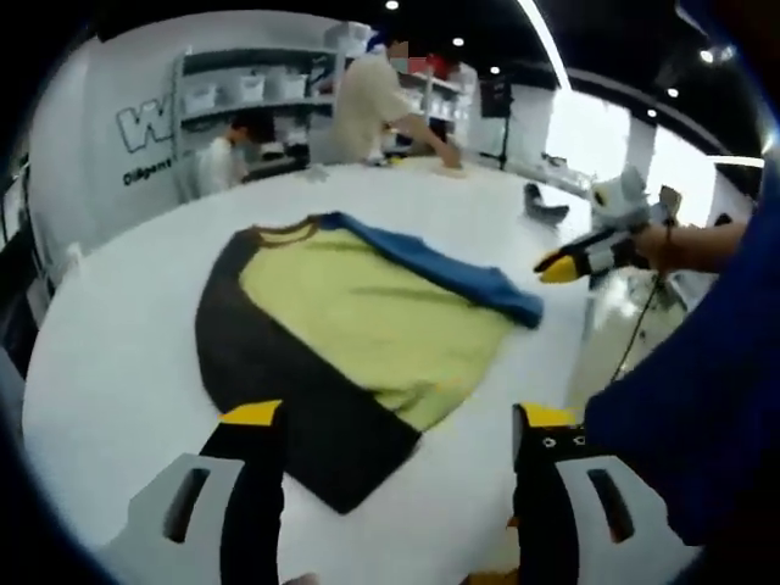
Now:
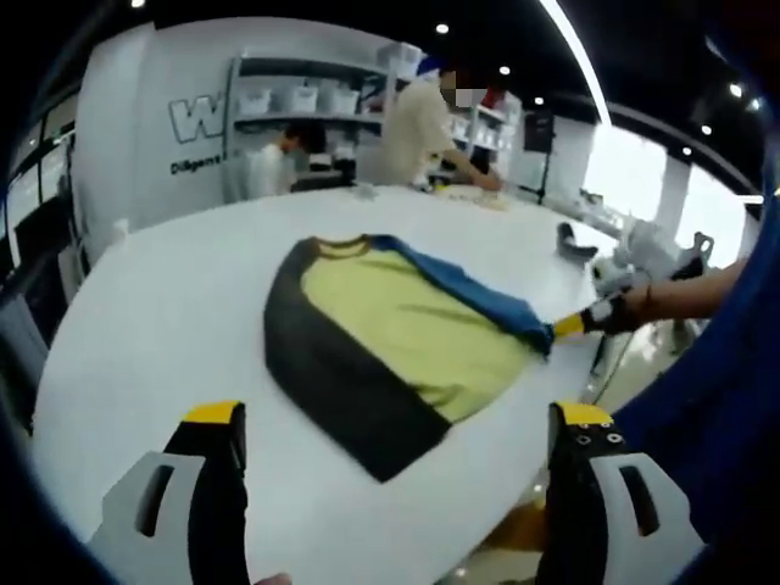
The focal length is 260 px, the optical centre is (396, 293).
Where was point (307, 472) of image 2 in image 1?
out of view
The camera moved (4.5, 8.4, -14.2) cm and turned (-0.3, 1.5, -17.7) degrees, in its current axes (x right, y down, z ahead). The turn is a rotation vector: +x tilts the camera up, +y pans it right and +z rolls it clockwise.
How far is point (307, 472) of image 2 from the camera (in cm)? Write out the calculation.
In image 1: out of view, so can't triangulate
Estimated depth: about 17.5 cm
